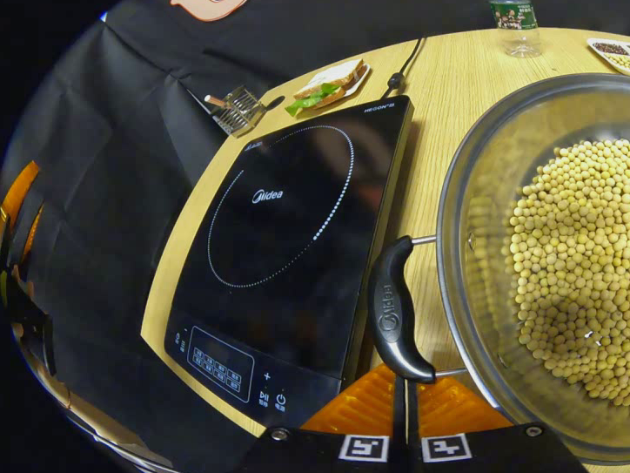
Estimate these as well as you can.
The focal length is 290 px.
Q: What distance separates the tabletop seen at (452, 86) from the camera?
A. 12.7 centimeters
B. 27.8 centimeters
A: B
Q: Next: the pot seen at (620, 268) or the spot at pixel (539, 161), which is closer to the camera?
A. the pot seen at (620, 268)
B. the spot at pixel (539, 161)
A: A
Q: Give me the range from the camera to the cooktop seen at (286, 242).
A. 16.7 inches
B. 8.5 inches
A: B
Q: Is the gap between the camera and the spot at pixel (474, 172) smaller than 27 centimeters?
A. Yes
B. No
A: A
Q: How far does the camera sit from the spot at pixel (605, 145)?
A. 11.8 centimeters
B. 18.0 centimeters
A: A
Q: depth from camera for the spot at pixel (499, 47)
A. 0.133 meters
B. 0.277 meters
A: B
